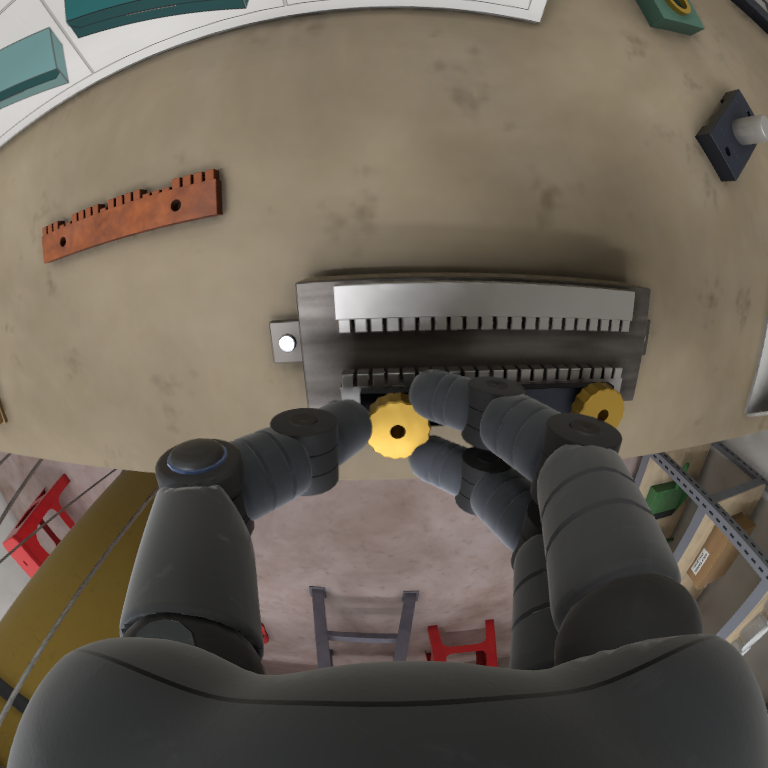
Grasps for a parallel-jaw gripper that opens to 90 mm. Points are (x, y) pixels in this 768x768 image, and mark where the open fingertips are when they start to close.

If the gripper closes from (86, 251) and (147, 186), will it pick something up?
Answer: No

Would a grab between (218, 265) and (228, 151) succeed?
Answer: No

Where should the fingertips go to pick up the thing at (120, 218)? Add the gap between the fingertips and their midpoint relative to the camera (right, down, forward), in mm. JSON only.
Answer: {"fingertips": [[116, 183], [120, 255]], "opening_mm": 47, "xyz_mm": [-164, -101, 162]}

